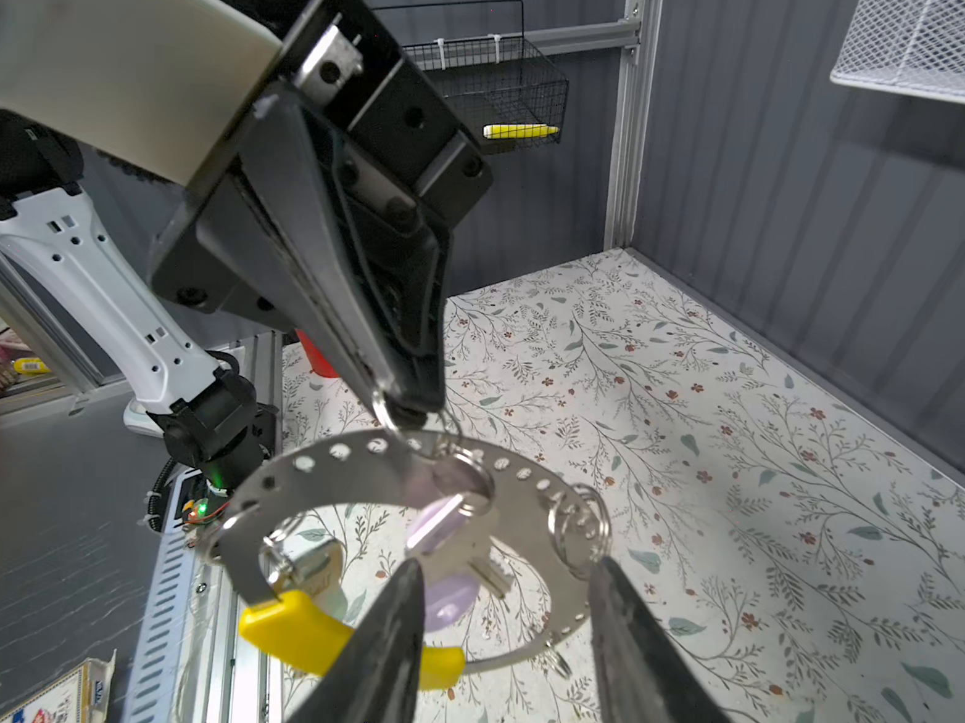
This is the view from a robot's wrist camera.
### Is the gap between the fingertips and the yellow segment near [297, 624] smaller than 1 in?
no

